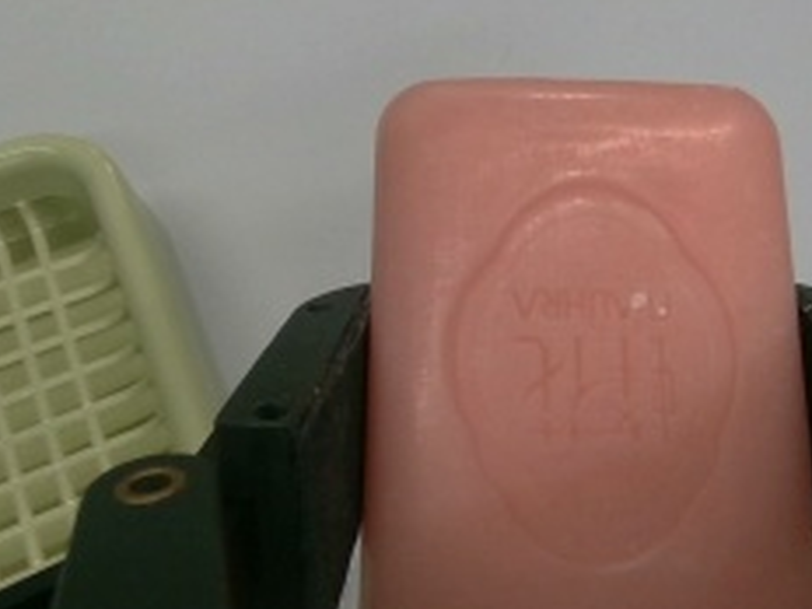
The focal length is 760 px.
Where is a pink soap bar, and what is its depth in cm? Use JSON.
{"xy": [593, 568], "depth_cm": 7.4}
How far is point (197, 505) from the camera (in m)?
0.062
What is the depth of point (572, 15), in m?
0.250
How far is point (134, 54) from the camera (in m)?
0.230
